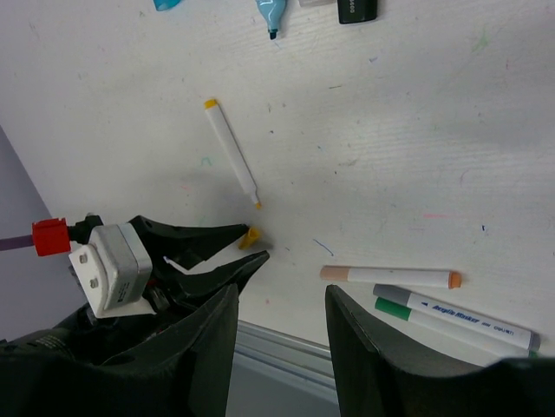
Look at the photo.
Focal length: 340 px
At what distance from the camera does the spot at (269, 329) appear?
Somewhere near 44.3 centimeters.

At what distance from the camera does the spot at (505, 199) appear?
Somewhere near 21.8 centimeters.

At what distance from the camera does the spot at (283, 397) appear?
Somewhere near 49.7 centimeters.

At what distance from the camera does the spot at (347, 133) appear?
Somewhere near 25.8 centimeters.

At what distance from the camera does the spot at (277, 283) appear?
Somewhere near 39.1 centimeters.

